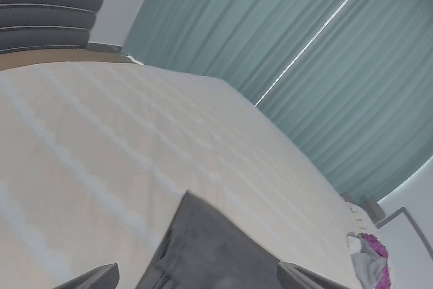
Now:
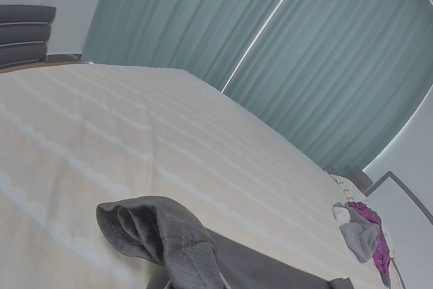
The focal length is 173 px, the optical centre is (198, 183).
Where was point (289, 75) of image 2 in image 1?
[322, 99]
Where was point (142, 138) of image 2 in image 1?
[207, 156]
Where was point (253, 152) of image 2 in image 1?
[287, 176]
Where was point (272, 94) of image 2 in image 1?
[303, 115]
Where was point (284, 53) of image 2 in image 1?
[320, 76]
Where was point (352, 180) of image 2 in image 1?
[367, 210]
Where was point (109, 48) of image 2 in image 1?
[150, 45]
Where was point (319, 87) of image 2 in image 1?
[349, 115]
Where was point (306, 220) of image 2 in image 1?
[325, 246]
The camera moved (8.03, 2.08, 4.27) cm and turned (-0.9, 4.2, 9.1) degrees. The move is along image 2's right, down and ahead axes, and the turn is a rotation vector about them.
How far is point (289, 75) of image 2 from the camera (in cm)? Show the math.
Match in image 1: (322, 99)
Lens distortion: too large to triangulate
Depth by eye: about 122.6 cm
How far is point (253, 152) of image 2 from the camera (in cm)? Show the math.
Match in image 1: (287, 176)
Lens distortion: too large to triangulate
Depth by eye: about 52.6 cm
